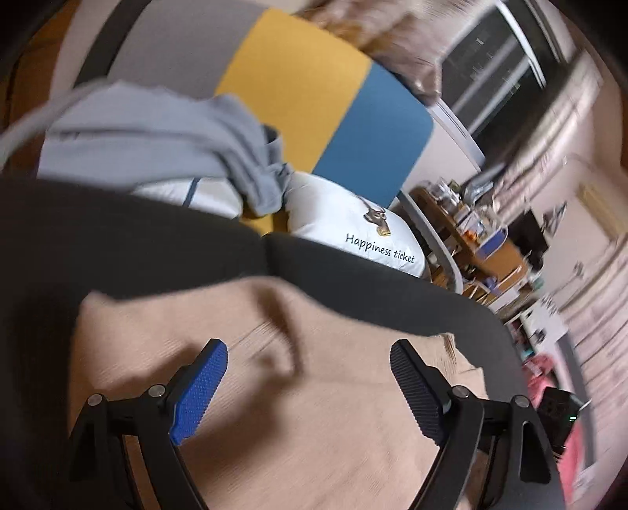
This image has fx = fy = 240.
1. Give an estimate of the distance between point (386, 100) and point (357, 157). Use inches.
8.7
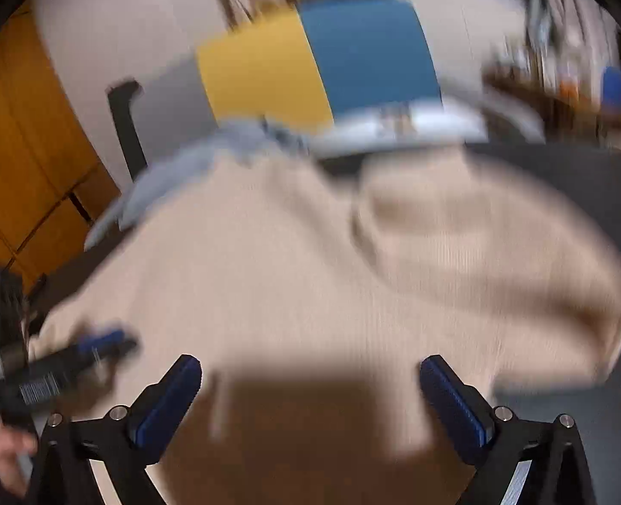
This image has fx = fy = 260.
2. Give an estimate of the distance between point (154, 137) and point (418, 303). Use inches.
42.7
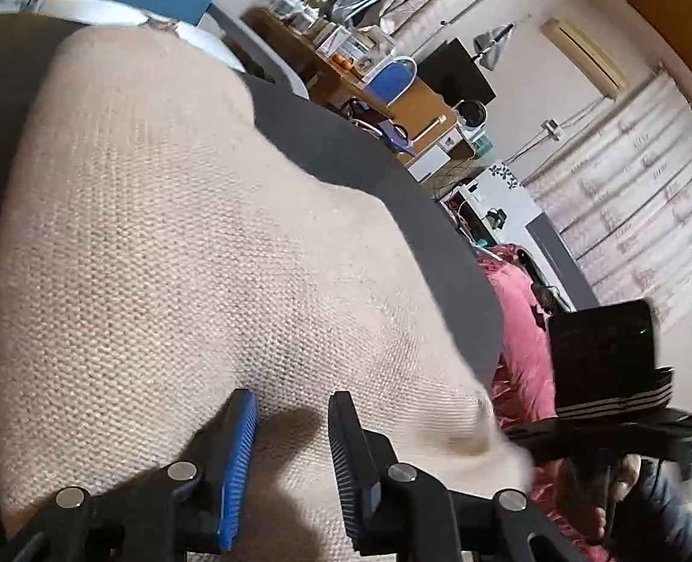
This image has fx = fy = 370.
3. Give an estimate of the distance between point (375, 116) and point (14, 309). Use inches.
61.6
